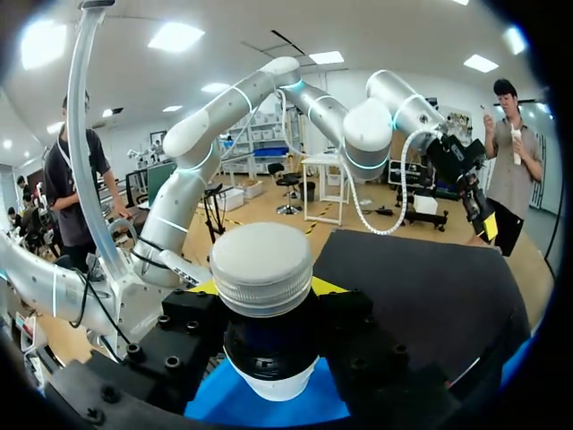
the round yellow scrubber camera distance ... not in this picture
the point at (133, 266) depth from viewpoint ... 332 millimetres
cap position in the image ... (261, 264)
